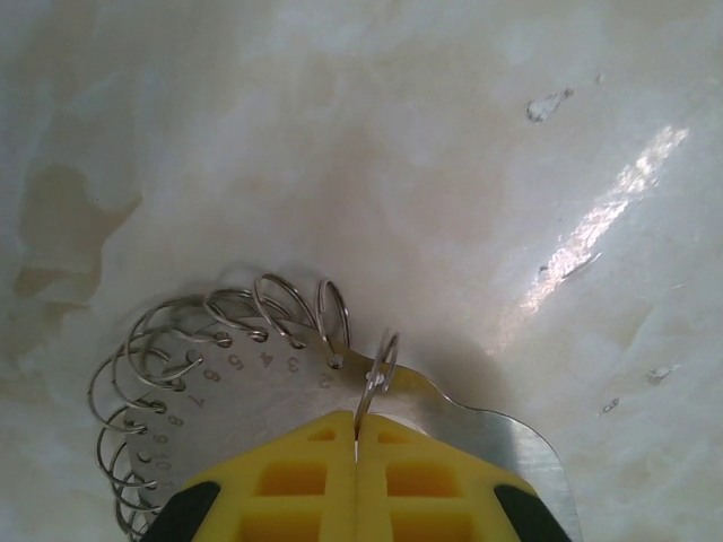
Estimate depth: the point at x=505, y=331.
(A) 8.3 cm
(B) 3.8 cm
(C) 5.6 cm
(D) 12.2 cm
Answer: (D)
Give the 3D distance separating the point at x=505, y=331 and the point at x=324, y=370.
(A) 5.1 cm
(B) 8.7 cm
Answer: (A)
Looking at this photo, would you say the point at x=324, y=370 is nearer to the camera than the point at x=267, y=455?
(A) Yes
(B) No
Answer: (B)
Estimate the distance between the camera and the point at x=385, y=328.
(A) 6.4 cm
(B) 12.3 cm
Answer: (B)
What's the depth of the point at x=651, y=162 in this frame?
(A) 11.1 cm
(B) 19.6 cm
Answer: (A)
what is distance of the point at x=462, y=333 to the camera
(A) 12.3 cm
(B) 6.0 cm
(C) 25.2 cm
(D) 2.9 cm
Answer: (A)
Need depth of the point at x=619, y=405 from the camera.
(A) 12.7 cm
(B) 23.8 cm
(C) 6.7 cm
Answer: (A)
